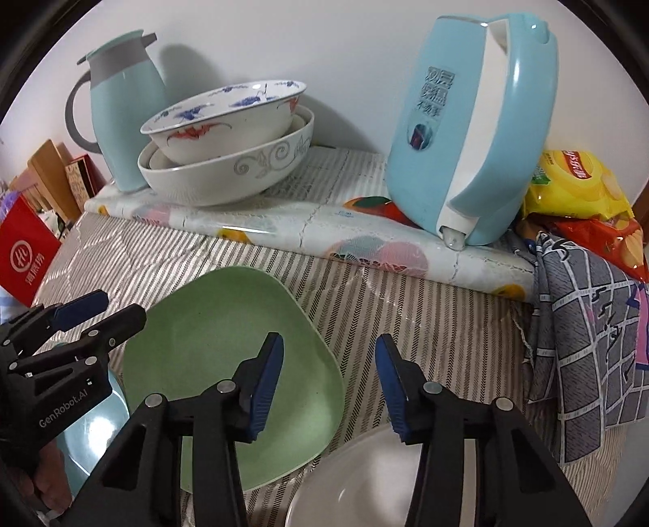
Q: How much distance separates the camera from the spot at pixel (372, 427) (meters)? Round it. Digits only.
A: 0.14
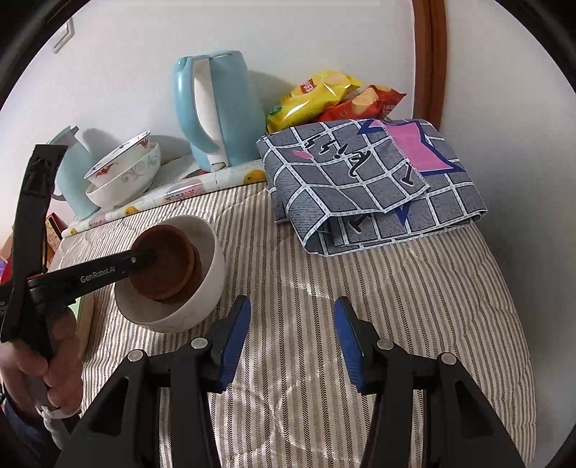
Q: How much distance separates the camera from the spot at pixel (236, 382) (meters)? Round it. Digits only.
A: 0.16
